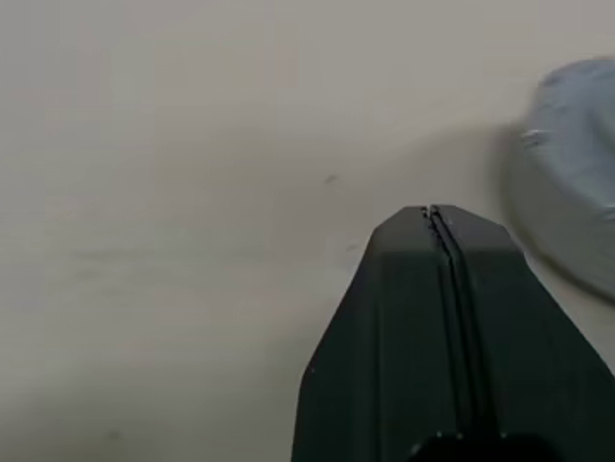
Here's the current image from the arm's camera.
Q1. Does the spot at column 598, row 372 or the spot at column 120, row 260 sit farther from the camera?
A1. The spot at column 120, row 260 is farther.

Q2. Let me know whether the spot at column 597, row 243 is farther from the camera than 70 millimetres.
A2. yes

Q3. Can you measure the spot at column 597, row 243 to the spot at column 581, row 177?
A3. Around 18 millimetres.

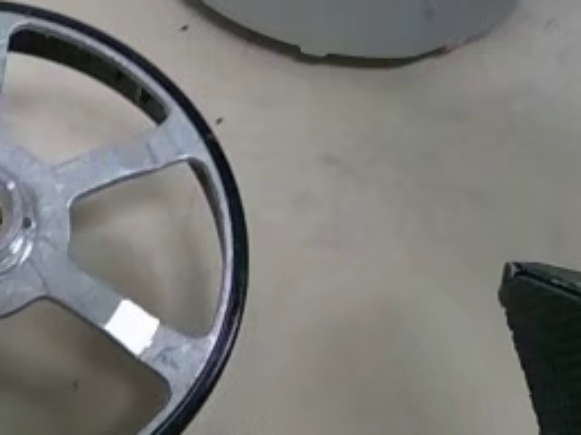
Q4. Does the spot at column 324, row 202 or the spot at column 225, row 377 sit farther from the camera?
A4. The spot at column 324, row 202 is farther.

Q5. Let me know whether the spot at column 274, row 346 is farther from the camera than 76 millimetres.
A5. yes

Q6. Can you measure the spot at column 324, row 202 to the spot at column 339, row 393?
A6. Around 42 millimetres.

